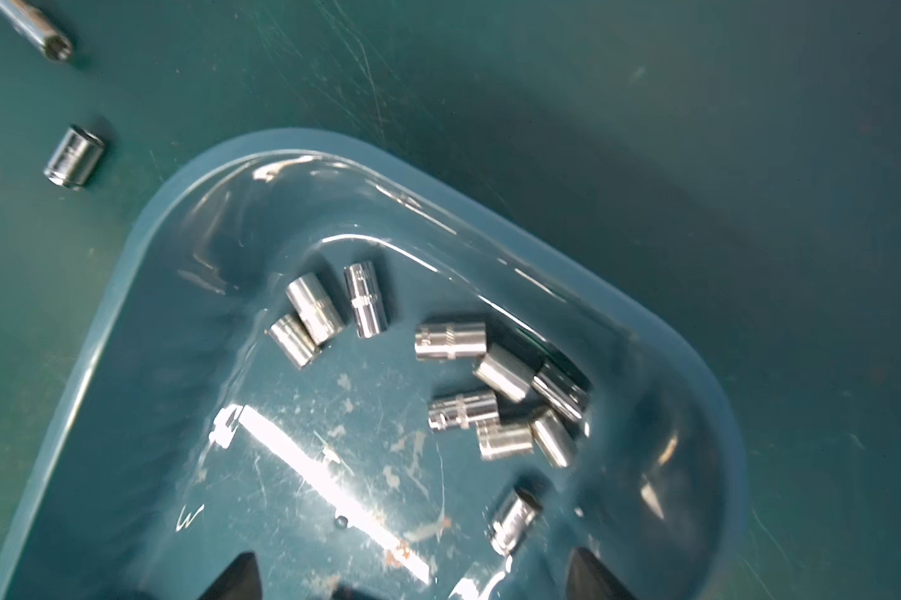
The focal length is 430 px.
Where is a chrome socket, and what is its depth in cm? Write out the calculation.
Pixel: (440, 341)
Edges: (415, 342), (486, 339)
Apparent size = √((486 − 415)² + (342 − 339)²) = 71 px
Physical size ≈ 2.6 cm
Distance from the camera = focal length × physical size ÷ apparent size = 430 × 2.6 ÷ 71 = 15.7 cm
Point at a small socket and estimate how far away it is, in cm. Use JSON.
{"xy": [305, 293], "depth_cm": 15.7}
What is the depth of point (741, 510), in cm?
9.6
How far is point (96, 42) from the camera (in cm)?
16.5
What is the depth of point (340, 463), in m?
0.173
